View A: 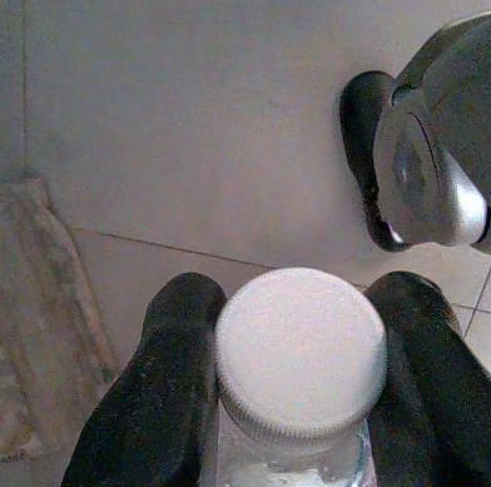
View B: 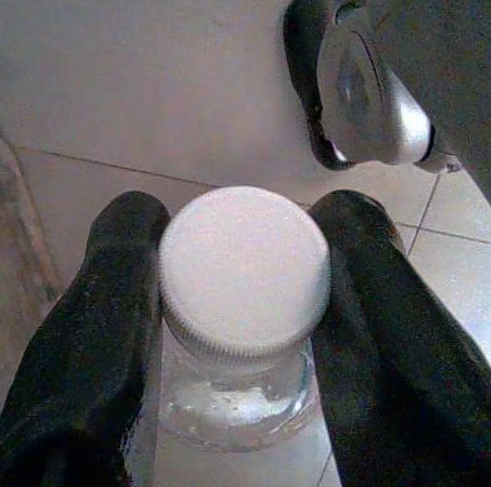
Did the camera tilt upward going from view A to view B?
No.
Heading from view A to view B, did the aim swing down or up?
Down.
